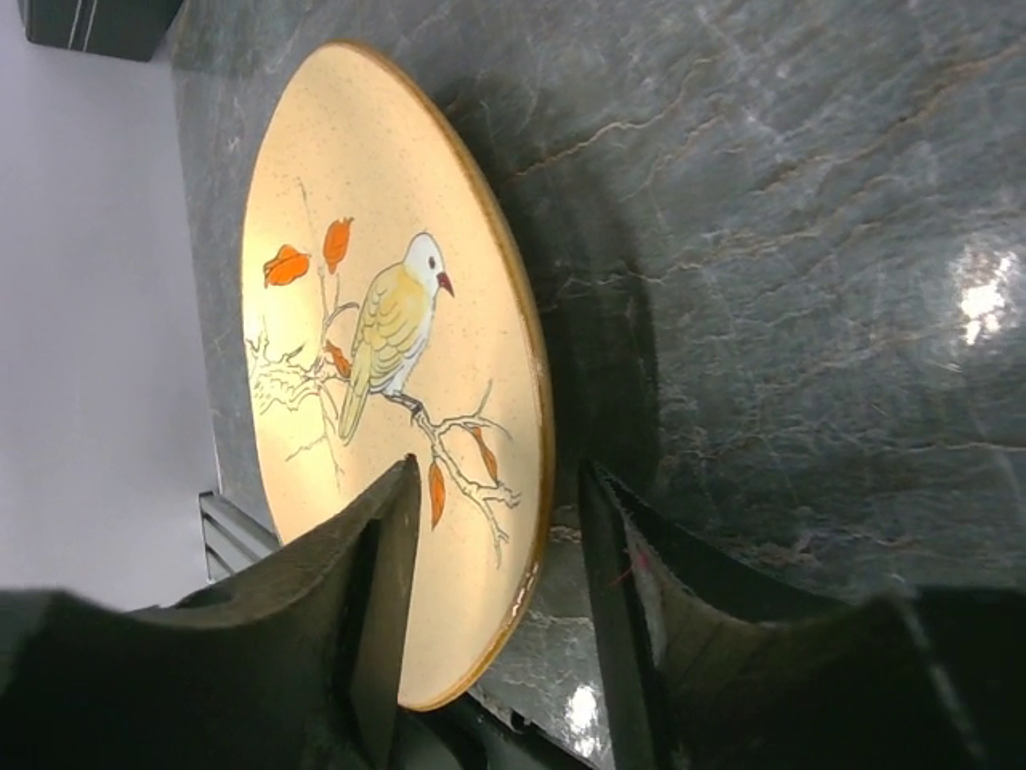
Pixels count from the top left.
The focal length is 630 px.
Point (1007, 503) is 0 inches above the work surface.
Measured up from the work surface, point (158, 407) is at 1 inch.
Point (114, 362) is 2 inches above the work surface.
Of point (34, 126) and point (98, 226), point (98, 226) is lower.
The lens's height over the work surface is 4 inches.
